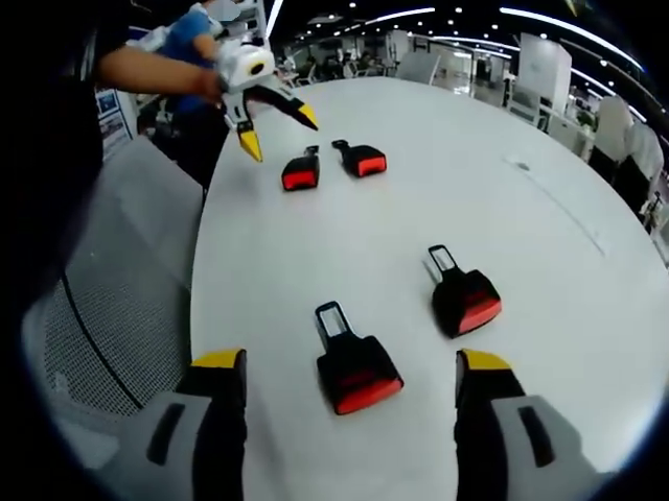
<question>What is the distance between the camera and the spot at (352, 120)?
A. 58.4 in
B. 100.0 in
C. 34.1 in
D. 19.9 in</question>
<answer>D</answer>
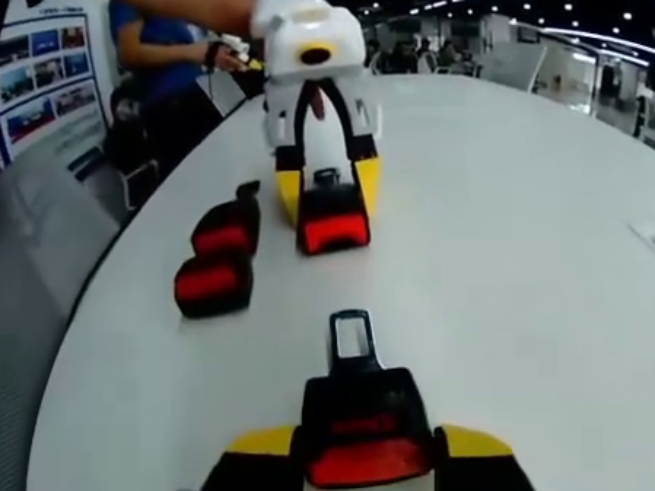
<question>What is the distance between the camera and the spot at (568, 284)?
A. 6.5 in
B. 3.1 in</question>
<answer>A</answer>
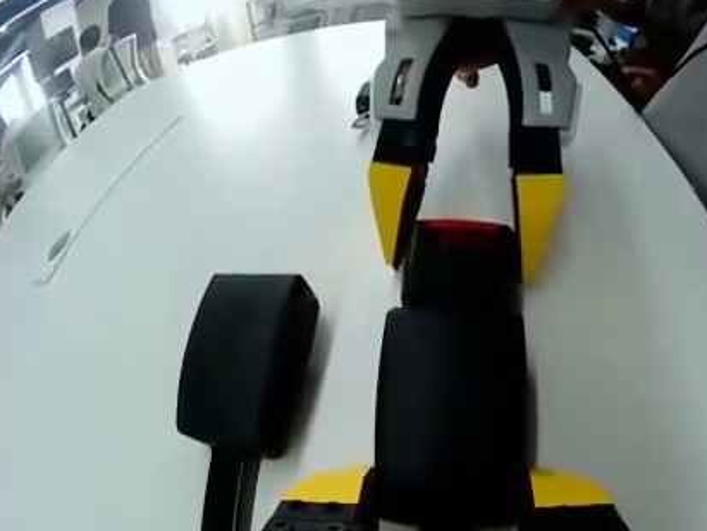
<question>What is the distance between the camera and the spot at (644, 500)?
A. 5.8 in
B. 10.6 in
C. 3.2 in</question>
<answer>C</answer>
